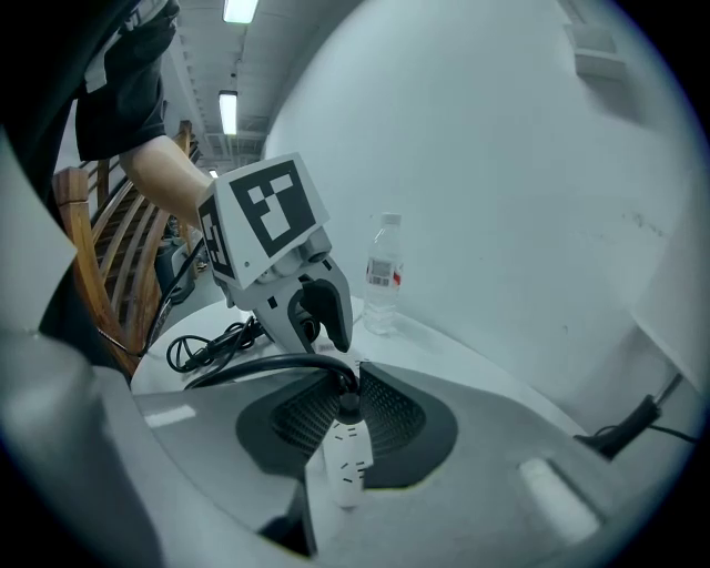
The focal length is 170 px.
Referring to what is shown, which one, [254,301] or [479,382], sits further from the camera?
[479,382]

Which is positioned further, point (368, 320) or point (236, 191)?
point (368, 320)

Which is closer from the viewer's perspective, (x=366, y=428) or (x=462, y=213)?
(x=366, y=428)

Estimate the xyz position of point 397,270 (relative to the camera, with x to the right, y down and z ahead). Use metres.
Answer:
(0.074, -0.019, 0.271)

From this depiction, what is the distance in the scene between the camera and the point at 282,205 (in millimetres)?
100

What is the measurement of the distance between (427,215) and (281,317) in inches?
13.22

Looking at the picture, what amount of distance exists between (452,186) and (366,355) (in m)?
0.35

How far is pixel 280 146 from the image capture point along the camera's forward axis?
4.190 feet

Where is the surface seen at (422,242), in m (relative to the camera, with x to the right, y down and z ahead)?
(0.152, -0.087, 0.349)

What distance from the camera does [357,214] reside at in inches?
20.47

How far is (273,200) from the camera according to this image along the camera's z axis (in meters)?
0.09

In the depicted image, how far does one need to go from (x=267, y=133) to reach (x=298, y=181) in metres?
3.31

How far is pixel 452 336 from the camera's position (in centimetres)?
31.9

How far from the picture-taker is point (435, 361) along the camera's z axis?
0.857ft

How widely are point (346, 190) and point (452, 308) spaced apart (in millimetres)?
495

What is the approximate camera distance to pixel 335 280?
0.605ft

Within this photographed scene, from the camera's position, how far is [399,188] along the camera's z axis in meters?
0.37
